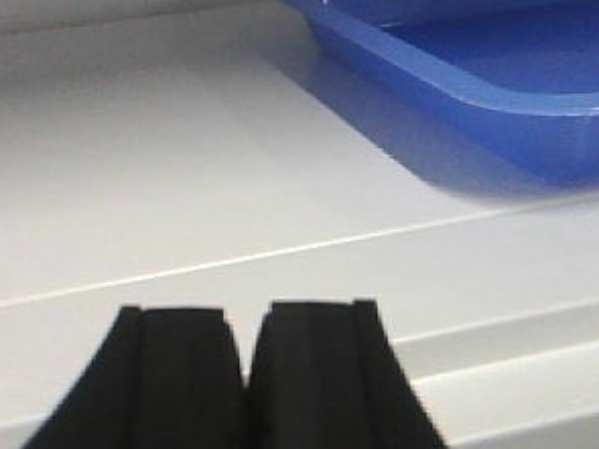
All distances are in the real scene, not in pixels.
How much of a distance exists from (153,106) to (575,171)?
191 mm

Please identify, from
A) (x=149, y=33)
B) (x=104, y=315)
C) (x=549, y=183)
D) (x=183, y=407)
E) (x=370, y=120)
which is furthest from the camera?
(x=149, y=33)

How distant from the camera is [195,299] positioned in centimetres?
26.1

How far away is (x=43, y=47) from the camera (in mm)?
541

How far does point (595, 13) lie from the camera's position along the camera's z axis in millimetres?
505

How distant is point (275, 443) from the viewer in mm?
89

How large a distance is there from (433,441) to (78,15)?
0.532m

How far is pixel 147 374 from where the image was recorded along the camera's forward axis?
0.327 feet

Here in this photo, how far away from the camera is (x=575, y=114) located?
0.280 metres

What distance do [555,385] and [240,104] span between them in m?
0.217

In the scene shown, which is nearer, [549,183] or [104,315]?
[104,315]

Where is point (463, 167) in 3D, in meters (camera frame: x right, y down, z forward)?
(0.053, -0.019, 0.329)

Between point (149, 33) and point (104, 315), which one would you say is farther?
point (149, 33)

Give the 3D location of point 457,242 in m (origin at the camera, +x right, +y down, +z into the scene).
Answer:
(0.044, 0.005, 0.283)

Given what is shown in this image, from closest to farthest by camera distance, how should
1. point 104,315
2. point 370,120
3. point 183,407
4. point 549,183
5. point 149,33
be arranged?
point 183,407 → point 104,315 → point 549,183 → point 370,120 → point 149,33

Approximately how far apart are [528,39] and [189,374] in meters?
0.401

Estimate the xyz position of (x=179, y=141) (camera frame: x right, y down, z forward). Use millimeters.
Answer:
(-45, -32, 378)

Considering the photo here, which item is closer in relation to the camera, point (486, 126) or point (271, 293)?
point (271, 293)

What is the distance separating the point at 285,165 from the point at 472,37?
0.586 feet

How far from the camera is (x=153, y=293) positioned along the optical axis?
267 millimetres

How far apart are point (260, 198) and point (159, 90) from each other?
14.4 cm

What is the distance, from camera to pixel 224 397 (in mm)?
97

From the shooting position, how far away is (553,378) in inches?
9.13
